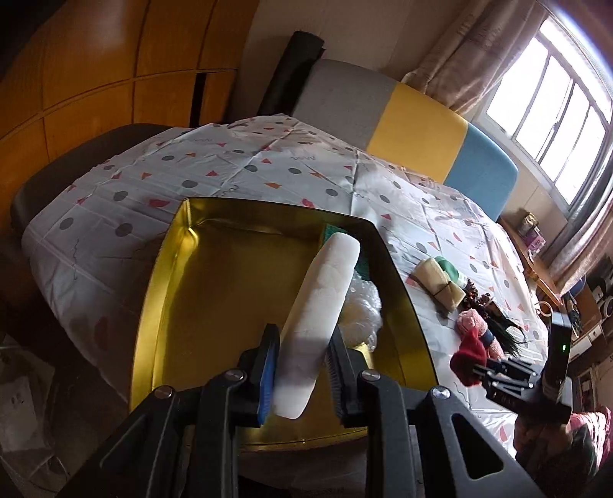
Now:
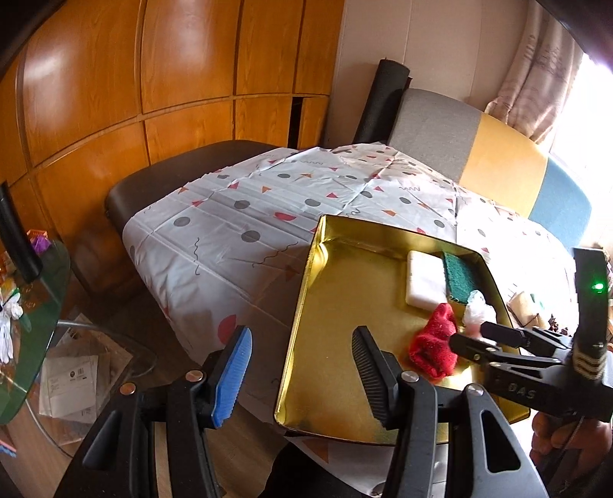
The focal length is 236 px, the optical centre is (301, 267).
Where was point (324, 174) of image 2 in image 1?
[209, 151]
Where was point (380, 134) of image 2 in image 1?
[284, 105]
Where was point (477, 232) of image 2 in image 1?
[379, 198]
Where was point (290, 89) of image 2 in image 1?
[194, 65]
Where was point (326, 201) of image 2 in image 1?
[204, 181]
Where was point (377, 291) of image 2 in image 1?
[246, 273]
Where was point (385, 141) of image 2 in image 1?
[288, 112]
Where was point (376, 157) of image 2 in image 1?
[274, 129]
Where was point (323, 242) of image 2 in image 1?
[191, 227]
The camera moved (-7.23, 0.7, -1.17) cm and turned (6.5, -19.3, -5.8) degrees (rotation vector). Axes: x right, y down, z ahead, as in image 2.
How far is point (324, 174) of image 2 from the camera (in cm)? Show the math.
In image 1: (209, 151)
Lens distortion: too large to triangulate
Depth ≈ 55.8 cm
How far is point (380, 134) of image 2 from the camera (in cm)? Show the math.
In image 1: (284, 105)
Lens distortion: too large to triangulate
Depth ≈ 100.0 cm
